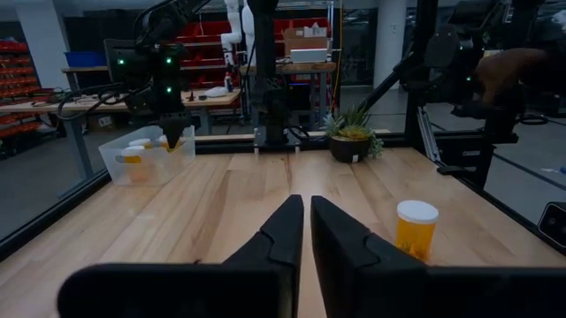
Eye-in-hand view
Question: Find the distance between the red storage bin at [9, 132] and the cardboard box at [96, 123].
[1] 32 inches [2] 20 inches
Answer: 1

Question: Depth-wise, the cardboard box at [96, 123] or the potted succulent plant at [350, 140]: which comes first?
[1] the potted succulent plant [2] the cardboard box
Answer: 1

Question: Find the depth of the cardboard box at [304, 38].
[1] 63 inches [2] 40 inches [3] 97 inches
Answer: 3

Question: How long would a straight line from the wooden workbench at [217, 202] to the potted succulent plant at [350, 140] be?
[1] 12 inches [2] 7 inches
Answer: 1

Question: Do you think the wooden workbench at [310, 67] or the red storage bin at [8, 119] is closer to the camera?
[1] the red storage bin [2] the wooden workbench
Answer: 2

